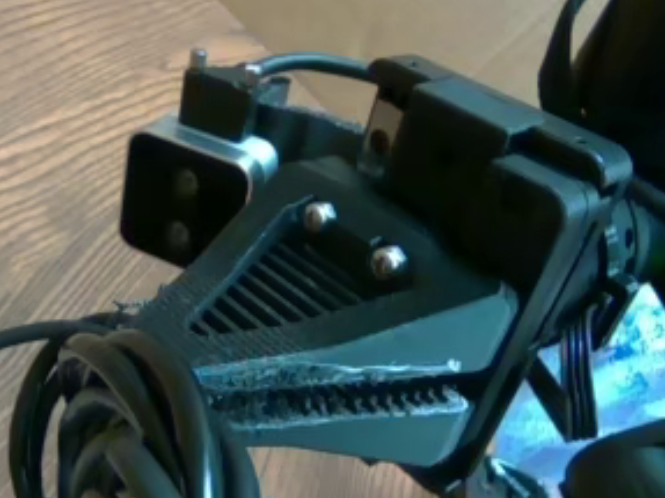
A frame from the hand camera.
**The point at x=265, y=114 and the point at x=503, y=232: which of them is farther from the lens?**
The point at x=265, y=114.

**Tell me: the point at x=70, y=170 or the point at x=156, y=86, which is nearer the camera?**
The point at x=70, y=170.

**I need to know which of the point at x=59, y=160 and the point at x=557, y=269 is farther from the camera.**
The point at x=59, y=160.

